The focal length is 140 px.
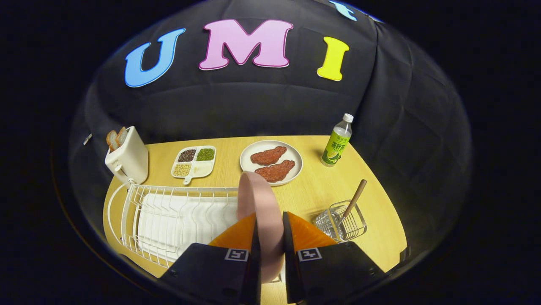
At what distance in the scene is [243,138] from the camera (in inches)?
21.70

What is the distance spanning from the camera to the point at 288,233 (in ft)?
0.32

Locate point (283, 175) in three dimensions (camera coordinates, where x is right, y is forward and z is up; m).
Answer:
(0.029, 0.393, -0.056)

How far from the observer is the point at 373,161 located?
73.3cm

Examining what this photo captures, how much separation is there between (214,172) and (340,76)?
0.75 meters

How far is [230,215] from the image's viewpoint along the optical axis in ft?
0.92

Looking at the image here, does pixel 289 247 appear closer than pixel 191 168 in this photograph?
Yes

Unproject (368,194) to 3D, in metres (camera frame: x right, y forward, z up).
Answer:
(0.304, 0.353, -0.134)

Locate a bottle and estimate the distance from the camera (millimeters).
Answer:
[337, 142], 385 millimeters

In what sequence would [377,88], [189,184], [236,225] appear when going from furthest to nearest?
[377,88]
[189,184]
[236,225]

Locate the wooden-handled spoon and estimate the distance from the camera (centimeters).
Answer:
(353,200), 23.6 centimeters

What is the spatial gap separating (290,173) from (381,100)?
76.2 cm

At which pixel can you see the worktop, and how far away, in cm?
(321, 186), 38.0 cm

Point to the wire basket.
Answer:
[343,222]

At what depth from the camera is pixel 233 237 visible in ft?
0.29

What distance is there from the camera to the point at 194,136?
543 mm

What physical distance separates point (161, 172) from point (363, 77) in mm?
1107

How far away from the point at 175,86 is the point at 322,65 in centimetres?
62.9

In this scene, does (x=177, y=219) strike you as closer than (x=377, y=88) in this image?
Yes

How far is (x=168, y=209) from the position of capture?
25.7cm

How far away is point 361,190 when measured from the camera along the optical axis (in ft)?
0.76
